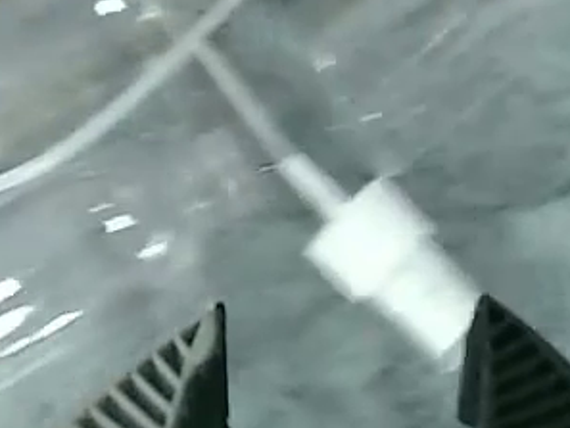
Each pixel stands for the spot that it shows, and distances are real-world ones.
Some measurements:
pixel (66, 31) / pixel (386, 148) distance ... 95 mm
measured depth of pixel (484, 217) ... 237 mm
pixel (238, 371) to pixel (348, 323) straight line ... 32 mm
